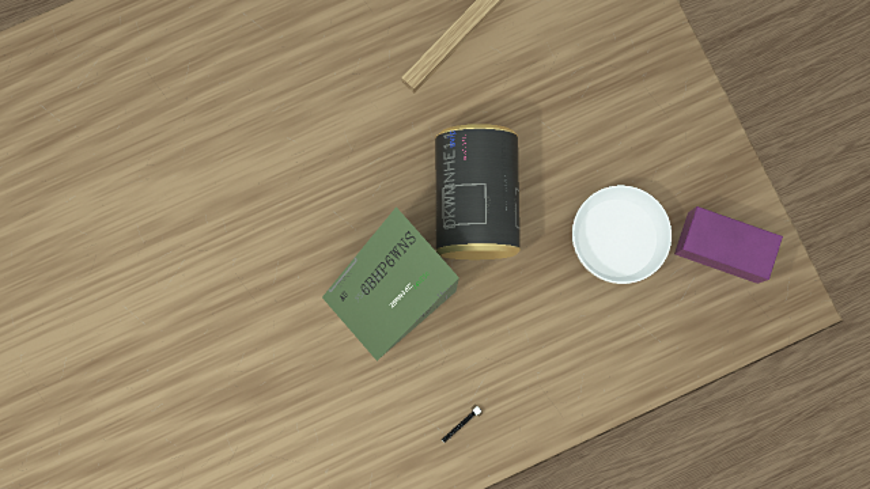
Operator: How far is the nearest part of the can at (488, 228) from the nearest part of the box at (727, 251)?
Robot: 14.4 cm
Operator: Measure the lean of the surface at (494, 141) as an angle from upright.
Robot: 68 degrees
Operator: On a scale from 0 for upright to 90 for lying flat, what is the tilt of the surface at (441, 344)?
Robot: 90 degrees
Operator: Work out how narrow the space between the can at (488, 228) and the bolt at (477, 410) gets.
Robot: 13.0 cm
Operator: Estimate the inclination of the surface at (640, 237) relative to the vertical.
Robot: 90 degrees
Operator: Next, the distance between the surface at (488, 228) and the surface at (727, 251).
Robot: 21.7 cm
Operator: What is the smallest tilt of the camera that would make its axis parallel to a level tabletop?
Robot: 82 degrees
